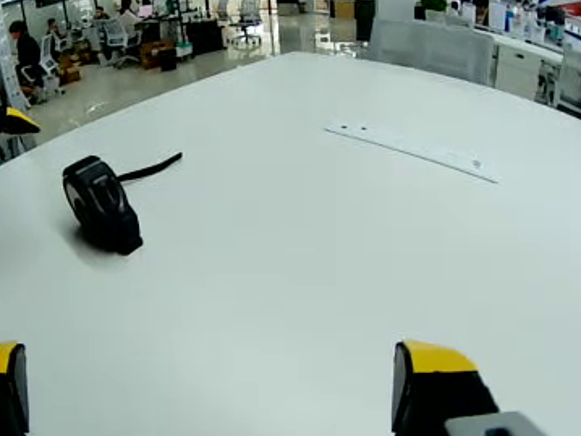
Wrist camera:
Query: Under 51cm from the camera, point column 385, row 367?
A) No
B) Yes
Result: B
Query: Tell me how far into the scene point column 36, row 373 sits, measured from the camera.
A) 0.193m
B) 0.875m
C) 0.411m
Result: A
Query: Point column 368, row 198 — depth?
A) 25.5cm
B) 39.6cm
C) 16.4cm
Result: B
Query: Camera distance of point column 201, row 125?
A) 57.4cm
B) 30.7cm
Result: A
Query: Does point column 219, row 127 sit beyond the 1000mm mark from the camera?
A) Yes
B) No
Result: B
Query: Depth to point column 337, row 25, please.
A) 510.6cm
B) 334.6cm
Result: A
